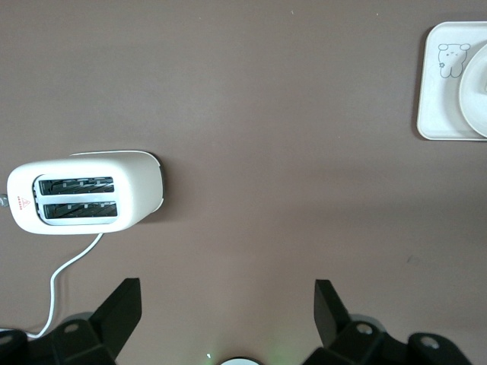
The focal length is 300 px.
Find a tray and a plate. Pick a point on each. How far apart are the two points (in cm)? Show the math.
Tray: pixel (453, 42), depth ≈ 56.4 cm
Plate: pixel (472, 94), depth ≈ 58.1 cm
Gap in the image plane ≈ 10.8 cm
Depth gap = 58.1 - 56.4 = 1.7 cm
Distance = √(gap in the image plane² + depth gap²) = √(10.8² + 1.7²) = 10.9 cm
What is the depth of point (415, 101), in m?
0.591
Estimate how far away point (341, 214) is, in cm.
63.6
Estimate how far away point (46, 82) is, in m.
0.609
